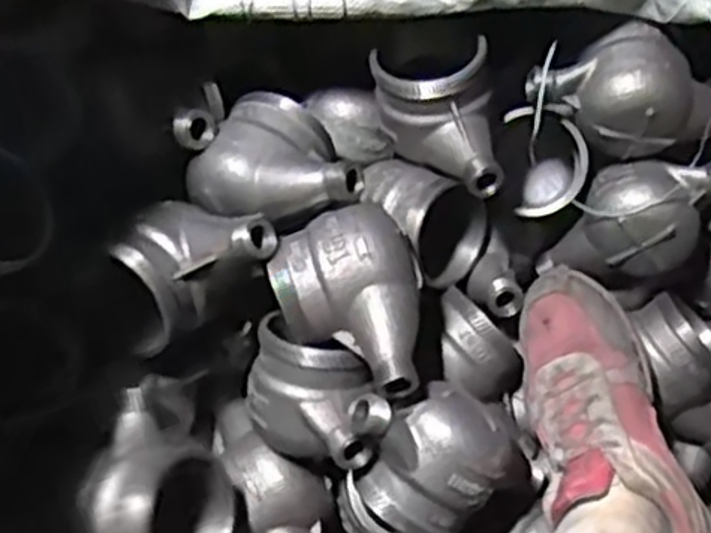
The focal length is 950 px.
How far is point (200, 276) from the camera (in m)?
0.55
